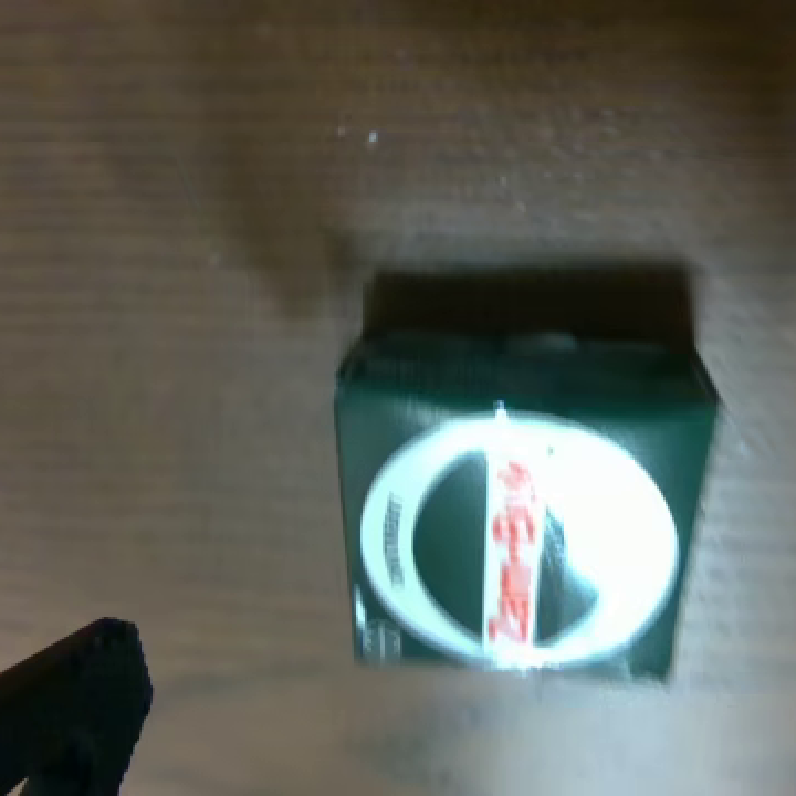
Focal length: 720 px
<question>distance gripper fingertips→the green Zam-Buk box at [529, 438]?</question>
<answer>3.6 cm.</answer>
